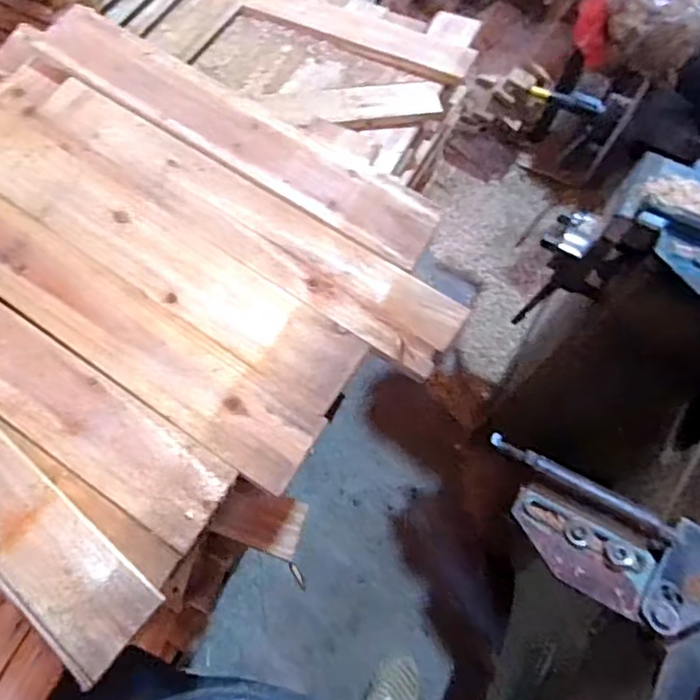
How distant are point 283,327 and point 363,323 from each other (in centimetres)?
7.4

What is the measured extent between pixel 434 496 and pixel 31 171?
1244mm

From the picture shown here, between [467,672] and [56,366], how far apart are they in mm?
1244

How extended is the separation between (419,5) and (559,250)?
1267 mm

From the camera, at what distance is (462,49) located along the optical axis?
1.127 meters

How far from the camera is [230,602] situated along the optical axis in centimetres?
138.4

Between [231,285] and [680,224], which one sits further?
[680,224]

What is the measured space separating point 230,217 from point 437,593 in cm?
117.9

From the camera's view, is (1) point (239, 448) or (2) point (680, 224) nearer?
(1) point (239, 448)

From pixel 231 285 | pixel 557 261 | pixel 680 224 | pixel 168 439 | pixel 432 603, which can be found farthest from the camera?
pixel 432 603

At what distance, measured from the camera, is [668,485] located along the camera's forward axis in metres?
0.879

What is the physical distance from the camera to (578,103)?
3.913 feet

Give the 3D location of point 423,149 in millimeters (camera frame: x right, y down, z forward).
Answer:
(122, -370, 1114)

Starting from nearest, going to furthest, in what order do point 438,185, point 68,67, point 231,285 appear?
point 231,285, point 68,67, point 438,185

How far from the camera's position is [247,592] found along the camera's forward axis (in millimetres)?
1397

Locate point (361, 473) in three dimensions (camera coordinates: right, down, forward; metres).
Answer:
(0.012, 0.317, 1.546)

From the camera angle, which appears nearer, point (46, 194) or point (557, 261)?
point (46, 194)

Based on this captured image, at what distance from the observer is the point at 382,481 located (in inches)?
60.90

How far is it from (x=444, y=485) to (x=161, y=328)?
1167mm

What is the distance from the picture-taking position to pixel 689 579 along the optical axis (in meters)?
0.665

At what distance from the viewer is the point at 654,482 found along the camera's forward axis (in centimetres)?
90.8

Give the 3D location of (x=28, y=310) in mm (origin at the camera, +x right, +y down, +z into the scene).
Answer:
(-299, -37, 496)

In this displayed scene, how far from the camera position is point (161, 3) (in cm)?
100.2
